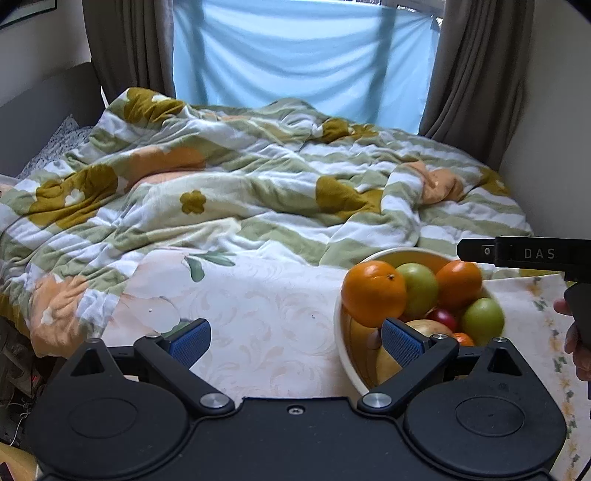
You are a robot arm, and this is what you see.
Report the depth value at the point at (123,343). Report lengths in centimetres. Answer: About 22.6 cm from the camera.
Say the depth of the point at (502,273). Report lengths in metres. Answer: Roughly 0.488 m.
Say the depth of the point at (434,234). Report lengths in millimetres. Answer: Depth: 653 mm.
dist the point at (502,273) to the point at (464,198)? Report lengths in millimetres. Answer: My estimate is 360 mm.
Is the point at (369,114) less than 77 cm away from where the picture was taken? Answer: no
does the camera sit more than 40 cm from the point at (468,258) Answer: no
